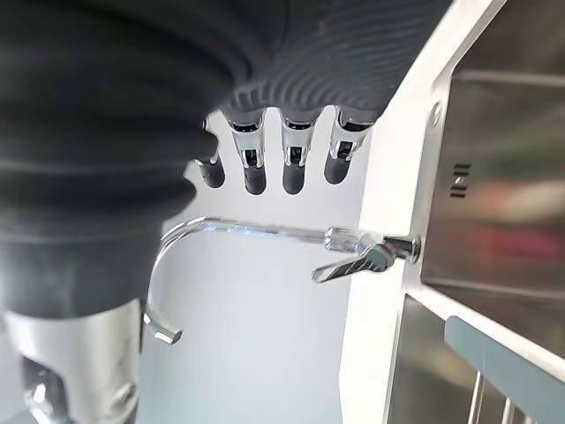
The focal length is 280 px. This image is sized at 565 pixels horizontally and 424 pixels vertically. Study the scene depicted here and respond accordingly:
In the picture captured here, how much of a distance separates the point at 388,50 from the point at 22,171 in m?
0.083

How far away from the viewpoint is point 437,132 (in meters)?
0.401

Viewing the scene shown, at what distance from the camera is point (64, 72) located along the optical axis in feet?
0.137

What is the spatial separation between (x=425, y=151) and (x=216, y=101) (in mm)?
458

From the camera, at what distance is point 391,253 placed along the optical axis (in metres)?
0.383

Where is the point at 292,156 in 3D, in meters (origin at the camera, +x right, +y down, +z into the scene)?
(0.013, -0.042, 0.162)

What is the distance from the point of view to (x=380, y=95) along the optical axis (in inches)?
3.53

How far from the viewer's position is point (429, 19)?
0.208 ft

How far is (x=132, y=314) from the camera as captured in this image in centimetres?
6.1

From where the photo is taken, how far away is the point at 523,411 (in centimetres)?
16.6

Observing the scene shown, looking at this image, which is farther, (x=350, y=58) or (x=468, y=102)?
(x=468, y=102)

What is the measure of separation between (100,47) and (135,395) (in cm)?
7.3

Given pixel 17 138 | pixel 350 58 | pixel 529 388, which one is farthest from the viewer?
pixel 529 388

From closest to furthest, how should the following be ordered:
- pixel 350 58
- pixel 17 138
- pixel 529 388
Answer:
pixel 17 138 < pixel 350 58 < pixel 529 388

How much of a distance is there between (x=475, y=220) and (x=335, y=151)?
0.326 m

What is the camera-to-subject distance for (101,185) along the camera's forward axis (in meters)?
0.049

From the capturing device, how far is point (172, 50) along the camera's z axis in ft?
0.165

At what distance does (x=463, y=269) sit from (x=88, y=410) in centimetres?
44.2

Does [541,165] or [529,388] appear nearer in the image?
[529,388]

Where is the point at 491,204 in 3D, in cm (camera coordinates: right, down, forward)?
(29.6, -3.1, 37.0)

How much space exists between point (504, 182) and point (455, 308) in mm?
206

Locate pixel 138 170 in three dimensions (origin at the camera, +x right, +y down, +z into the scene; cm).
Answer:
(-2.6, -1.1, 5.4)

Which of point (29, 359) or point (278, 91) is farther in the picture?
point (278, 91)
